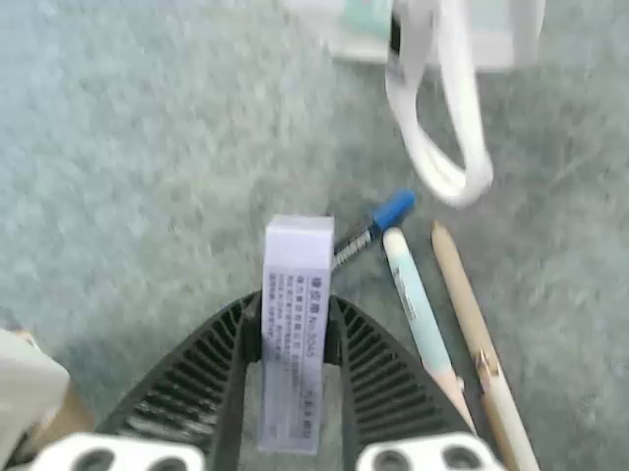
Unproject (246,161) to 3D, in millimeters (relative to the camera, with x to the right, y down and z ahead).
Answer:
(-46, -44, 262)

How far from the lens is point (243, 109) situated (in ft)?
0.919

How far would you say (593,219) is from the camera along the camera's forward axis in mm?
231

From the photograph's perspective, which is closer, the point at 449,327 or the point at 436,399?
the point at 436,399

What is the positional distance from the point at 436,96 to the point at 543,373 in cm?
16.7

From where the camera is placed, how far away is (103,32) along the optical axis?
1.045 feet

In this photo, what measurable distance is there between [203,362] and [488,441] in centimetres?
14.8

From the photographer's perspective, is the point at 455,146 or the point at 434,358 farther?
the point at 455,146

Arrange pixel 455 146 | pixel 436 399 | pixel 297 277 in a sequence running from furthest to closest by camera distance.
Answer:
pixel 455 146 → pixel 297 277 → pixel 436 399

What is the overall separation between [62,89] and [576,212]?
0.326 meters

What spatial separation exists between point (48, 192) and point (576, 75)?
327mm

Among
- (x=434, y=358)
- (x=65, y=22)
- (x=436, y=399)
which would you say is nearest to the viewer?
(x=436, y=399)

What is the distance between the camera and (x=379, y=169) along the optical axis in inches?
9.92

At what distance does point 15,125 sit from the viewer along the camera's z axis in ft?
0.943

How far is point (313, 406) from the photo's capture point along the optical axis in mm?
124

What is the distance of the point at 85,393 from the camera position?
8.44 inches

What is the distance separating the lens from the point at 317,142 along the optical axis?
0.865 feet

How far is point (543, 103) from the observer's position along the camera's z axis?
0.268 m

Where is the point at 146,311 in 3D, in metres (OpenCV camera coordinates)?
(-0.091, 0.039, 0.229)

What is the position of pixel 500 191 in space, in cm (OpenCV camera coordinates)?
(9.6, -2.4, 24.1)

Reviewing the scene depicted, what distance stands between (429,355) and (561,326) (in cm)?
6.6

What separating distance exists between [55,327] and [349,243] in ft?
0.518

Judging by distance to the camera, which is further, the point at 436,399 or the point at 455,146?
the point at 455,146
